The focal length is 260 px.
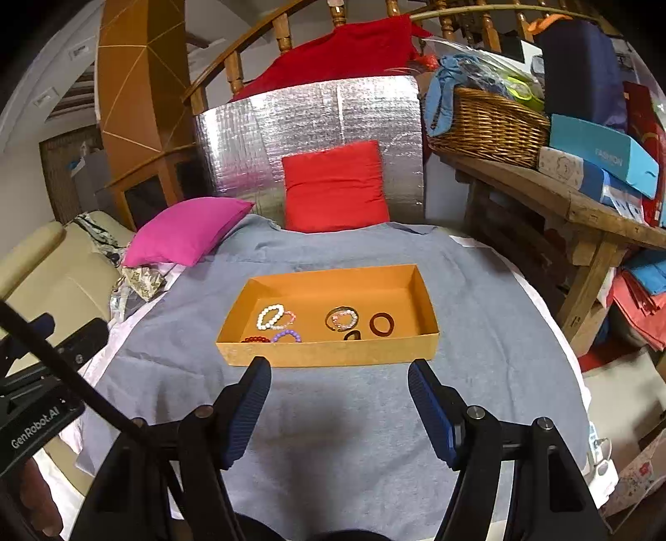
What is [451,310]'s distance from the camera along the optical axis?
1.542 feet

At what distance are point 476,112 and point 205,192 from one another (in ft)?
3.897

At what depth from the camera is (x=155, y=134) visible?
70.8cm

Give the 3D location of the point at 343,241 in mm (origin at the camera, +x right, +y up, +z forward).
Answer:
(18, 159, 781)

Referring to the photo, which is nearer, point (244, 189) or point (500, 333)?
point (500, 333)

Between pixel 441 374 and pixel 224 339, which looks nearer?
pixel 441 374

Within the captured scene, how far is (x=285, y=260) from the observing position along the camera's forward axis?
2.373 ft

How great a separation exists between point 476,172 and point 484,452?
809 mm

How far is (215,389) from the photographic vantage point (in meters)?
0.388

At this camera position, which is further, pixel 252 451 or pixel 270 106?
pixel 270 106

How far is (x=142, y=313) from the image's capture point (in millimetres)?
644

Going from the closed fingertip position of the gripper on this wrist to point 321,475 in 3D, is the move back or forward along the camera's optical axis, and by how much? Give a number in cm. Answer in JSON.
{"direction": "forward", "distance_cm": 13.5}

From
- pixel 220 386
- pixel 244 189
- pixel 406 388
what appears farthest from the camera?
pixel 244 189

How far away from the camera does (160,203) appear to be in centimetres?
91.2

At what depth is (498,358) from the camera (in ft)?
1.189

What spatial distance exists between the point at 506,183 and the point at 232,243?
80.1cm

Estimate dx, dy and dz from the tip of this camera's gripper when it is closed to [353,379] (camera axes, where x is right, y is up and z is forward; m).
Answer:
(0.024, -0.096, 0.250)

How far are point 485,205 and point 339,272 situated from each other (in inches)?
35.88

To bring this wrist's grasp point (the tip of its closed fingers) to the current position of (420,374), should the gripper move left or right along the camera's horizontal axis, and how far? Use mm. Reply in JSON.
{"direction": "right", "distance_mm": 33}

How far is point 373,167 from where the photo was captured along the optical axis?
0.936m

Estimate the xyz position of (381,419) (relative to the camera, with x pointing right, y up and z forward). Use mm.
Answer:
(61, -174, 318)

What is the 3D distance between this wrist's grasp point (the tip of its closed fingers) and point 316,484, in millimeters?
241

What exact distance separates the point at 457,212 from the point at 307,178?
2.381 feet

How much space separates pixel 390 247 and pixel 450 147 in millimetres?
383

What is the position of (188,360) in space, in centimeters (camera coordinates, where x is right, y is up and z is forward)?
(-30.6, -13.7, 44.9)

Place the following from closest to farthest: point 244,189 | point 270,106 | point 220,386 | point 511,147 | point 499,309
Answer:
point 220,386
point 499,309
point 511,147
point 270,106
point 244,189

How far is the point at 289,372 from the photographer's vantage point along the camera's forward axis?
40.6cm
